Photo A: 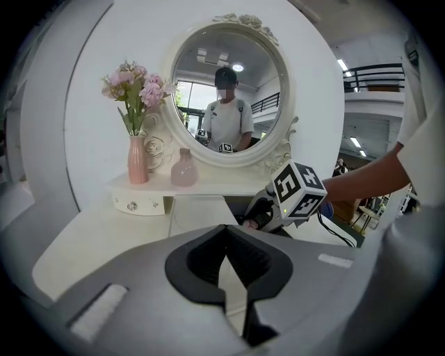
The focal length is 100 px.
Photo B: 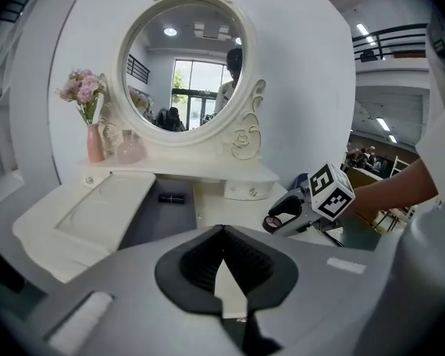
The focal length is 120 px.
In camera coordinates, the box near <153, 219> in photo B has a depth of 25.1 cm.
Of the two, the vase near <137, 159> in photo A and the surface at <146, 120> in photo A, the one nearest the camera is the vase near <137, 159> in photo A.
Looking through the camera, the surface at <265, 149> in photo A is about 39.4 cm away.
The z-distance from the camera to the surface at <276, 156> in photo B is 50.4 cm.
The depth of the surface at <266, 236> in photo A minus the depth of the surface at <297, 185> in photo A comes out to -6.3 cm.
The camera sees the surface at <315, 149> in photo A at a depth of 52.3 cm.
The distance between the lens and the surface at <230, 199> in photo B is 38.8 cm.
